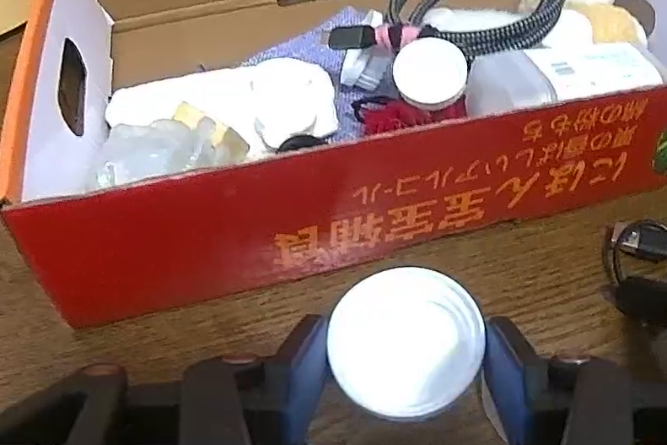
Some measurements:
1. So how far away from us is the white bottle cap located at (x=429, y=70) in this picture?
Roughly 25.6 centimeters from the viewpoint.
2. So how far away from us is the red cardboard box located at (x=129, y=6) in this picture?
Roughly 36.2 centimeters from the viewpoint.
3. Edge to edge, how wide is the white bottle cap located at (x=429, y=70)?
It measures about 3.1 centimeters.
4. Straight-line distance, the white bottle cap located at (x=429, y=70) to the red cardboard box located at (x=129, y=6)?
That's roughly 22.3 centimeters.
